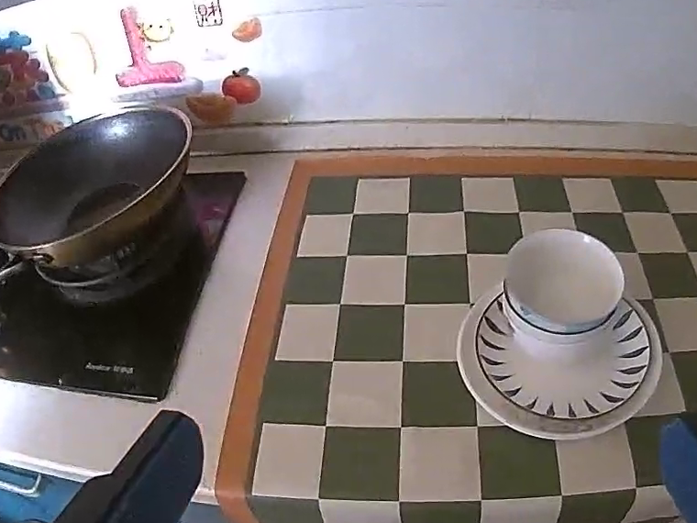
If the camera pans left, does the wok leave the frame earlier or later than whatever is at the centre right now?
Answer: later
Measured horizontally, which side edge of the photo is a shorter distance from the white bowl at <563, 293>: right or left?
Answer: right
